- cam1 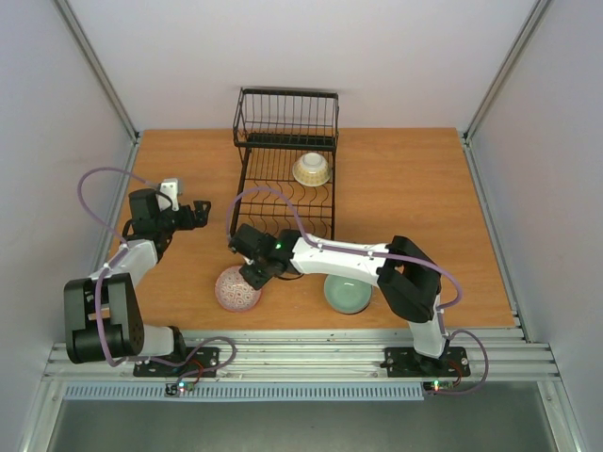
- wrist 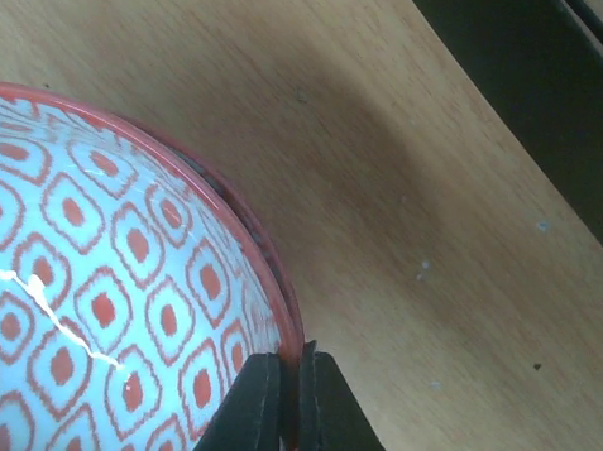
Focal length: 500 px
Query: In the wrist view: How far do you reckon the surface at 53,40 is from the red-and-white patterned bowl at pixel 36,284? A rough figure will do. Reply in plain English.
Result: distance from the surface at 53,40 to the red-and-white patterned bowl at pixel 36,284 is roughly 86 millimetres
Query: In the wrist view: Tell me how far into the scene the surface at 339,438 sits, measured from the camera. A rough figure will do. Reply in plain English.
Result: The camera is separated from the surface at 339,438 by 62 millimetres.
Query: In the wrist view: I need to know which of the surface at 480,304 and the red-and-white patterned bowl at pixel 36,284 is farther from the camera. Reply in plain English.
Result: Of the pair the surface at 480,304 and the red-and-white patterned bowl at pixel 36,284, the one farther out is the surface at 480,304.
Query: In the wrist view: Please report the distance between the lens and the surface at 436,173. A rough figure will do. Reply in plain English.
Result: From where the picture was taken, the surface at 436,173 is about 157 millimetres away.
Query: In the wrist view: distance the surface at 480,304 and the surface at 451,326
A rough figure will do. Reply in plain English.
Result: The surface at 480,304 and the surface at 451,326 sit about 11 millimetres from each other.
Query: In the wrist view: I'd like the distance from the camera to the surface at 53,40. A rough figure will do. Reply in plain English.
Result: The surface at 53,40 appears at a camera distance of 163 millimetres.
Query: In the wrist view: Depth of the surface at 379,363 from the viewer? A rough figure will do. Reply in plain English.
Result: The surface at 379,363 appears at a camera distance of 162 millimetres.
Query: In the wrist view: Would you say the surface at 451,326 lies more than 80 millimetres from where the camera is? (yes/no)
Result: yes
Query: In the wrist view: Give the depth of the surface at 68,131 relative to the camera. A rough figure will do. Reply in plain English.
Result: The camera is separated from the surface at 68,131 by 110 millimetres.
